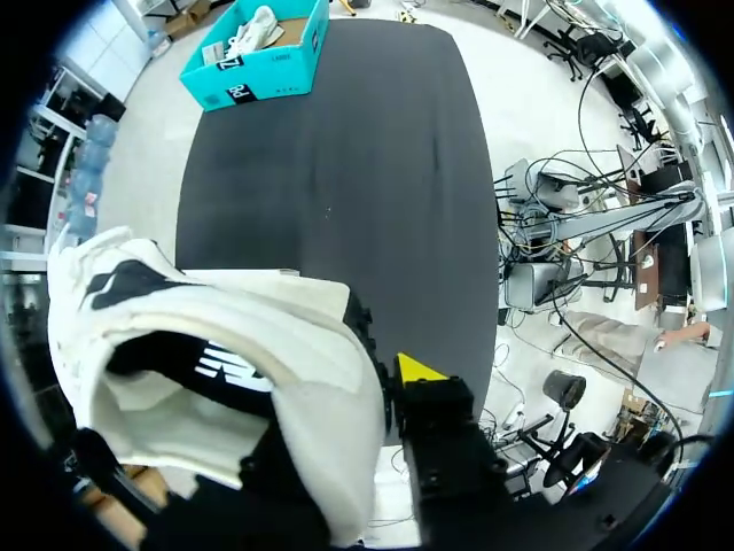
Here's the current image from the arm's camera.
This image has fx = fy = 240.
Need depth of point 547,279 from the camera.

I'd say 95.2cm.

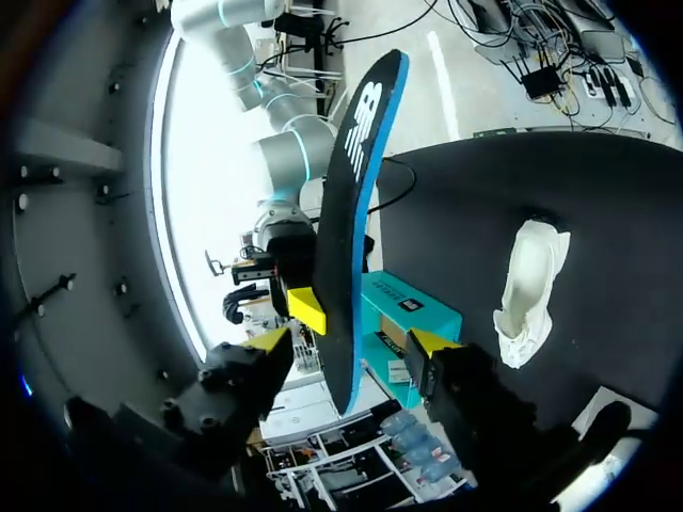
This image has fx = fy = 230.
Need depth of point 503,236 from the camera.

I'd say 36.4cm.

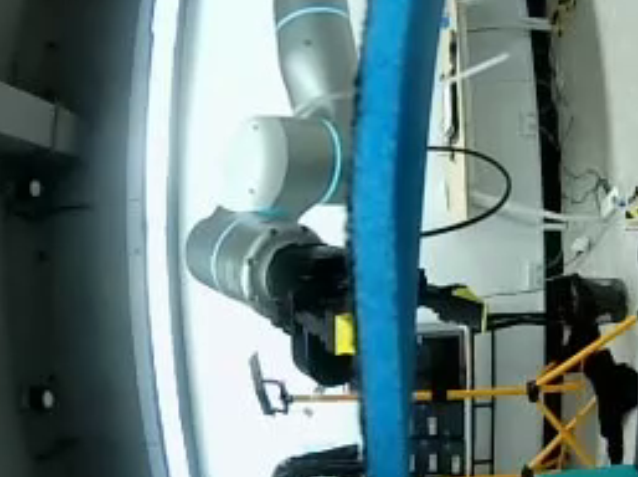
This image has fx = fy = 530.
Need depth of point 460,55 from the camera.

I'd say 265.8cm.

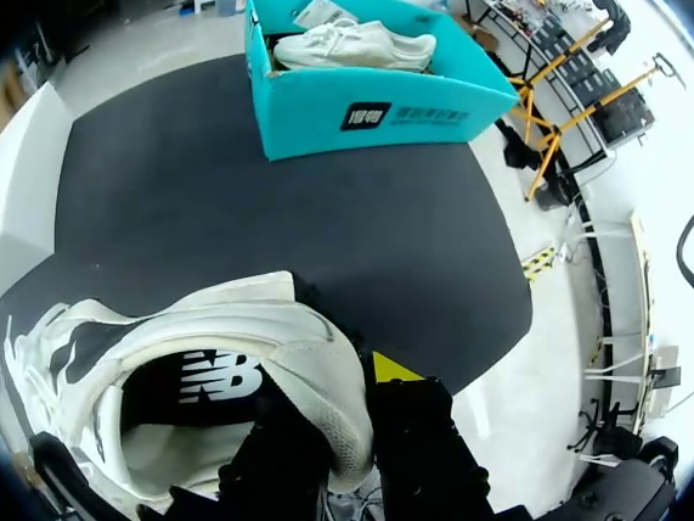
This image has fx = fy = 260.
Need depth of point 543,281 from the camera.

I'd say 150.1cm.

